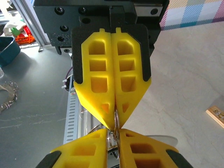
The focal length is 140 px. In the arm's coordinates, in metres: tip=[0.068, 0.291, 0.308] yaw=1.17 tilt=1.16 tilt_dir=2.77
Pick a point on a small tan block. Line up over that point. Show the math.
Small tan block: pixel (215, 116)
Spot straight below the gripper: (112, 136)
Error right in the image ≈ 0.268 m
Error up in the image ≈ 0.143 m
Image right, in the arm's axes = (cos(yaw), sin(yaw)) = (cos(1.17), sin(1.17)) = (0.390, 0.921)
Image up, in the arm's axes = (-sin(yaw), cos(yaw)) = (-0.921, 0.390)
Move = error right * image right + error up * image up = 0.268 * (0.390, 0.921) + 0.143 * (-0.921, 0.390) = (-0.027, 0.303) m
Target = tip + move = (0.068, 0.291) + (-0.027, 0.303) = (0.041, 0.594) m
Length of the move = sqrt((-0.027)^2 + 0.303^2) = 0.304 m
Lined up to begin with (within 0.02 m)? 0.304 >= 0.02, so no
